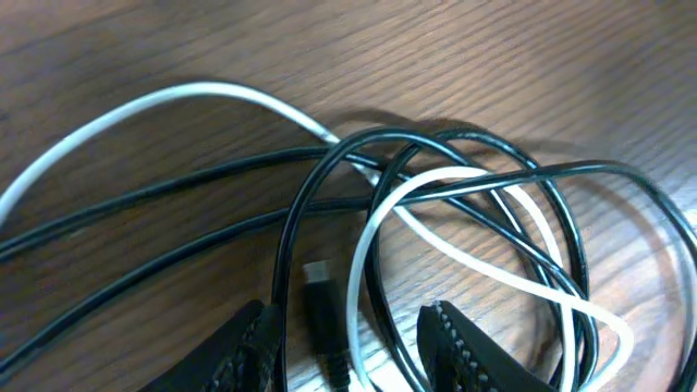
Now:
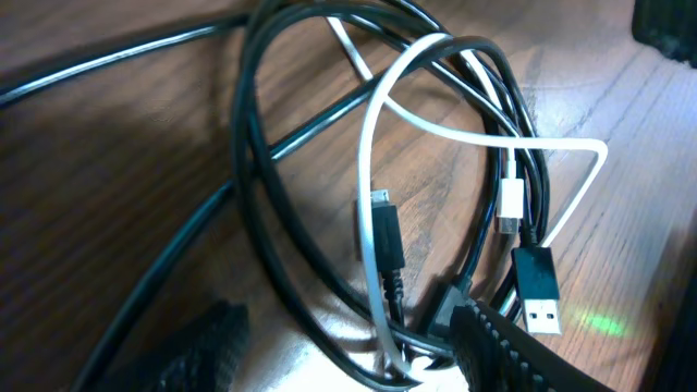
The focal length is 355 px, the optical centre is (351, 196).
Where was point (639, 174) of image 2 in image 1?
out of view
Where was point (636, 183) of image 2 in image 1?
out of view
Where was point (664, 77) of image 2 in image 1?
out of view
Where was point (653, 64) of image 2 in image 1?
out of view
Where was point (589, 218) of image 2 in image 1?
out of view
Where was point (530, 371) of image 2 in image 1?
on the gripper
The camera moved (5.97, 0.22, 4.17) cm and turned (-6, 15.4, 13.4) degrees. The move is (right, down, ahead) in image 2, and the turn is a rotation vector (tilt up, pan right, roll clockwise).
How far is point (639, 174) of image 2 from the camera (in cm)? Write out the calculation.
In image 1: out of view, so can't triangulate
Depth by eye ~ 22.2 cm
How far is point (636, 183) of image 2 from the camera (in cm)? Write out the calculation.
In image 1: out of view, so can't triangulate
Depth by eye ~ 22.0 cm
